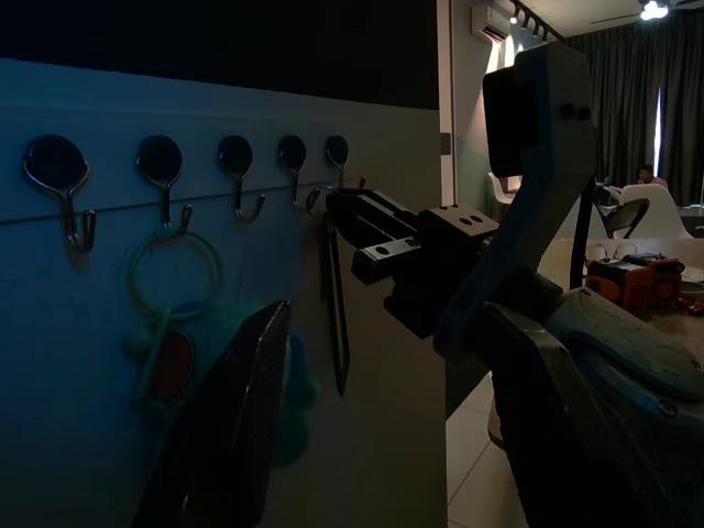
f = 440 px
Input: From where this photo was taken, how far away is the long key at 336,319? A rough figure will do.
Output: 0.29 m, roughly.
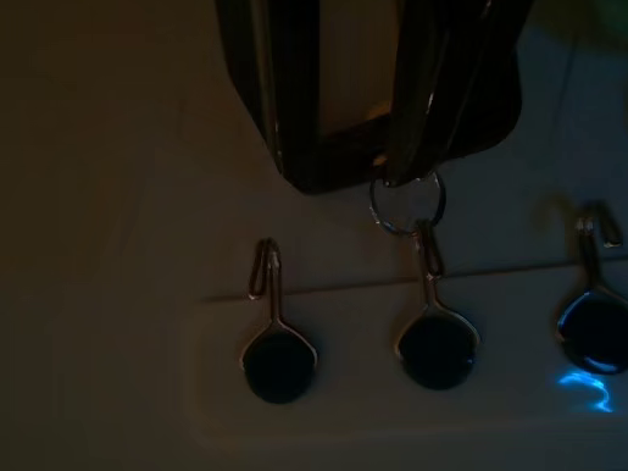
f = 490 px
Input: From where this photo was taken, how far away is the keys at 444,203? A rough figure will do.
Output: 0.14 m, roughly.
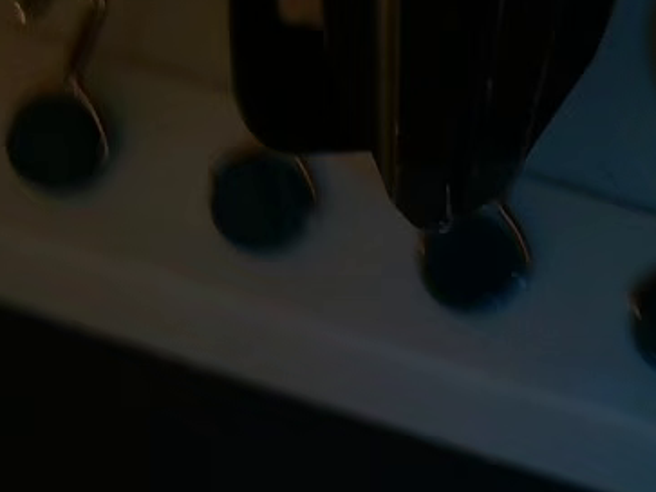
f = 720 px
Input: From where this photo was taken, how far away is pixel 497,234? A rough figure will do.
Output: 0.14 m, roughly.
